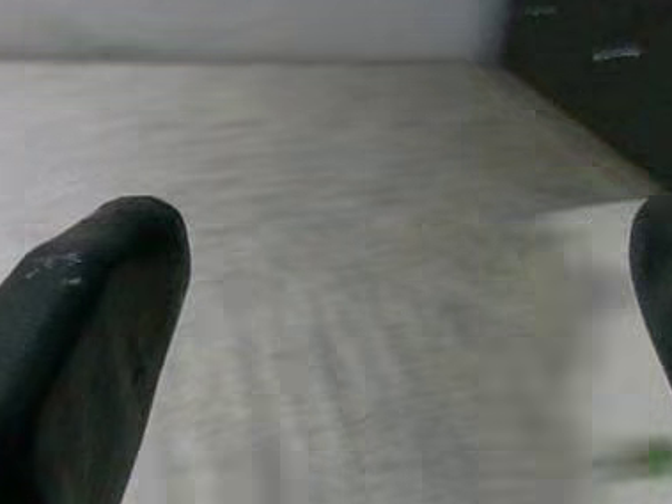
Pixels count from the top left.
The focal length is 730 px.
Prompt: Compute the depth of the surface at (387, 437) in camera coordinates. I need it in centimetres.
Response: It's about 58.9 cm away.

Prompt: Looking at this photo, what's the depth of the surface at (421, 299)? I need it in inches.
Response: 29.5 in from the camera.

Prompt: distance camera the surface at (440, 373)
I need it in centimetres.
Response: Close to 65.8 cm.

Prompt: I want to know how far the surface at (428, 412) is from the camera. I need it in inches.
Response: It's 24.2 in away.

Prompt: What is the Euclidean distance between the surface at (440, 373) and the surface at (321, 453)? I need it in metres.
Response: About 0.144 m apart.

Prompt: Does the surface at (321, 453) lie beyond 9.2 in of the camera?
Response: yes

